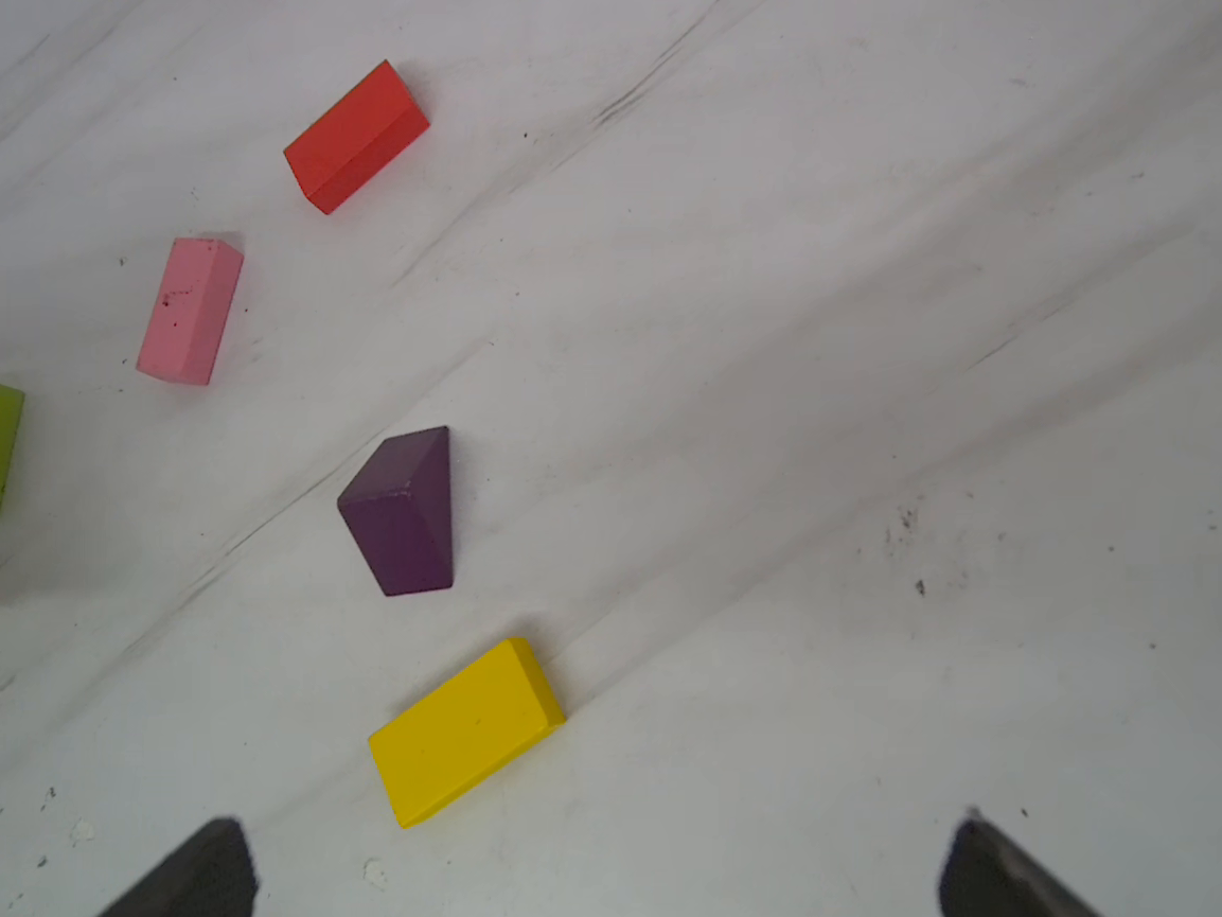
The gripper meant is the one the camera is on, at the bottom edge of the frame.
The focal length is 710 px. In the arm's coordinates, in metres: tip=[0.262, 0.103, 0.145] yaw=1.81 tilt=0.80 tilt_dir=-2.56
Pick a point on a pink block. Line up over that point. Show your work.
Pink block: pixel (196, 291)
Spot straight below the gripper: (729, 749)
Offset right in the picture ≈ -0.220 m
Offset up in the picture ≈ 0.172 m
Picture right, in the arm's axes = (cos(yaw), sin(yaw)) = (cos(1.81), sin(1.81)) = (-0.237, 0.972)
Picture up, in the arm's axes = (-sin(yaw), cos(yaw)) = (-0.972, -0.237)
Move = offset right · picture right + offset up · picture up = -0.220 · (-0.237, 0.972) + 0.172 · (-0.972, -0.237) = (-0.115, -0.255) m
New position = tip + move = (0.262, 0.103) + (-0.115, -0.255) = (0.147, -0.152) m
Length of the move = √((-0.115)² + (-0.255)²) = 0.280 m
Lined up before the move (within 0.02 m)? 0.280 ≥ 0.02, so no
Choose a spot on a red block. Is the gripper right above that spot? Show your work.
Red block: pixel (373, 123)
Spot straight below the gripper: (729, 749)
Offset right in the picture ≈ -0.134 m
Offset up in the picture ≈ 0.231 m
Picture right, in the arm's axes = (cos(yaw), sin(yaw)) = (cos(1.81), sin(1.81)) = (-0.237, 0.972)
Picture up, in the arm's axes = (-sin(yaw), cos(yaw)) = (-0.972, -0.237)
Move = offset right · picture right + offset up · picture up = -0.134 · (-0.237, 0.972) + 0.231 · (-0.972, -0.237) = (-0.193, -0.185) m
New position = tip + move = (0.262, 0.103) + (-0.193, -0.185) = (0.069, -0.082) m
Length of the move = √((-0.193)² + (-0.185)²) = 0.267 m
Lined up (within 0.02 m)? 0.267 ≥ 0.02, so no
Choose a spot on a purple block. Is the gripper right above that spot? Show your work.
Purple block: pixel (394, 498)
Spot straight below the gripper: (729, 749)
Offset right in the picture ≈ -0.104 m
Offset up in the picture ≈ 0.075 m
Picture right, in the arm's axes = (cos(yaw), sin(yaw)) = (cos(1.81), sin(1.81)) = (-0.237, 0.972)
Picture up, in the arm's axes = (-sin(yaw), cos(yaw)) = (-0.972, -0.237)
Move = offset right · picture right + offset up · picture up = -0.104 · (-0.237, 0.972) + 0.075 · (-0.972, -0.237) = (-0.048, -0.119) m
New position = tip + move = (0.262, 0.103) + (-0.048, -0.119) = (0.214, -0.016) m
Length of the move = √((-0.048)² + (-0.119)²) = 0.128 m
Lined up (within 0.02 m)? 0.128 ≥ 0.02, so no
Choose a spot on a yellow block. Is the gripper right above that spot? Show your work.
Yellow block: pixel (450, 741)
Spot straight below the gripper: (729, 749)
Offset right in the picture ≈ -0.087 m
Offset up in the picture ≈ 0.002 m
Picture right, in the arm's axes = (cos(yaw), sin(yaw)) = (cos(1.81), sin(1.81)) = (-0.237, 0.972)
Picture up, in the arm's axes = (-sin(yaw), cos(yaw)) = (-0.972, -0.237)
Move = offset right · picture right + offset up · picture up = -0.087 · (-0.237, 0.972) + 0.002 · (-0.972, -0.237) = (0.019, -0.085) m
New position = tip + move = (0.262, 0.103) + (0.019, -0.085) = (0.281, 0.018) m
Length of the move = √(0.019² + (-0.085)²) = 0.087 m
Lined up (within 0.02 m)? 0.087 ≥ 0.02, so no
